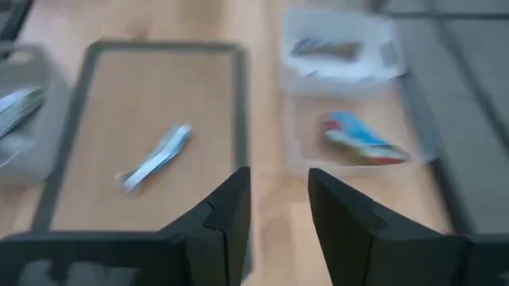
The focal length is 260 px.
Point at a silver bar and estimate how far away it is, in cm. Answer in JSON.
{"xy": [155, 159], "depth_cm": 38.7}
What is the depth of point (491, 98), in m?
1.654
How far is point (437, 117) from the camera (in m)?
1.553
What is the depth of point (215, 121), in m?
0.440
